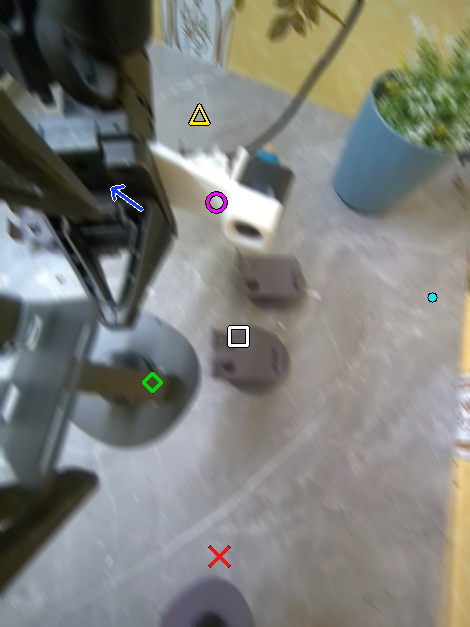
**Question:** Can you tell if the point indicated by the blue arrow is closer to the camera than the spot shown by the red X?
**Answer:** yes

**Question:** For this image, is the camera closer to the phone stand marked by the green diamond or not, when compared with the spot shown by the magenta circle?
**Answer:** yes

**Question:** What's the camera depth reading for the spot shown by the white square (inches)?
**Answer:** 12.7 inches

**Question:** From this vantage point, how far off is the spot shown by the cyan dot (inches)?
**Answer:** 16.3 inches

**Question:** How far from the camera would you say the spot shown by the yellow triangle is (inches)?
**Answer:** 18.4 inches

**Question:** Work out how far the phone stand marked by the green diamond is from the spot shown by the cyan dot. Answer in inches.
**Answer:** 16.9 inches

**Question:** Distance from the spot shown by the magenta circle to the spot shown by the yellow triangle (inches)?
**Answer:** 15.2 inches

